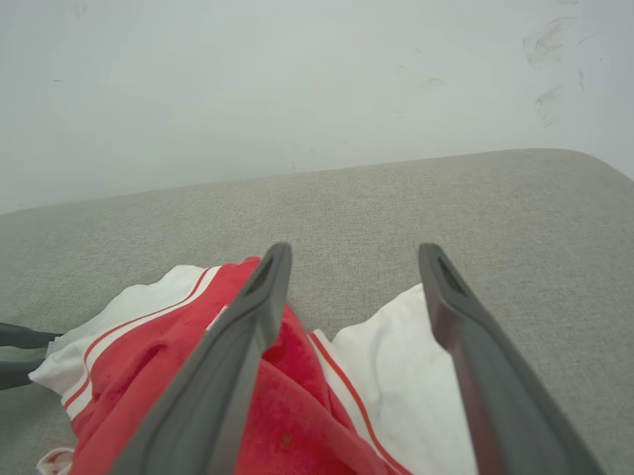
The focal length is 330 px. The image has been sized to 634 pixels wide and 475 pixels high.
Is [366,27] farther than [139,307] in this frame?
Yes

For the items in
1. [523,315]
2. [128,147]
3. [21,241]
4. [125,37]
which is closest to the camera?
[523,315]

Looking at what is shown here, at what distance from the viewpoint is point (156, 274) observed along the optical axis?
0.331 meters

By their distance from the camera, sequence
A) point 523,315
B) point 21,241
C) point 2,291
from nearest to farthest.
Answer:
point 523,315 < point 2,291 < point 21,241

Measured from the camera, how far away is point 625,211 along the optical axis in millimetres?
289

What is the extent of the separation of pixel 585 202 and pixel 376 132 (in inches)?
14.49

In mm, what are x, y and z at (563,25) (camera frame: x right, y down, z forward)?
(388, -338, 455)

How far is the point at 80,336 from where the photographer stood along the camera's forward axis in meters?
0.280

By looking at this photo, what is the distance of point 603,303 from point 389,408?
0.178 m

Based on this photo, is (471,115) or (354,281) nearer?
(354,281)

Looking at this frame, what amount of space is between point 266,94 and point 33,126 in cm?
45.8

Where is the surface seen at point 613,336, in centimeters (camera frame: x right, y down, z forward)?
(20.2, 6.9, 19.6)

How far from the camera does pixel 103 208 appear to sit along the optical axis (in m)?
0.491

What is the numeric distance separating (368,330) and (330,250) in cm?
9.9

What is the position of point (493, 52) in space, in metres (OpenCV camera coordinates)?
(0.287, -0.305, 0.491)

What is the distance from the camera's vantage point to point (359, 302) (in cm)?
25.5

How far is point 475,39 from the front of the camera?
1.583 ft

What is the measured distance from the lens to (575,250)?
259 millimetres

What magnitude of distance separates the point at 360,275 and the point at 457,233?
0.353ft

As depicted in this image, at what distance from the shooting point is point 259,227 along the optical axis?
1.191 ft

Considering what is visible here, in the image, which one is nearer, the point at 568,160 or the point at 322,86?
the point at 568,160

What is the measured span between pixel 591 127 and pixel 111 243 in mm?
794

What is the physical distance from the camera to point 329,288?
0.895ft
